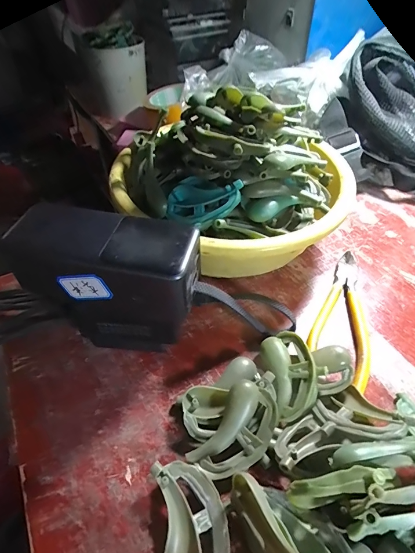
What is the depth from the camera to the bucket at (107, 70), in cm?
64.1
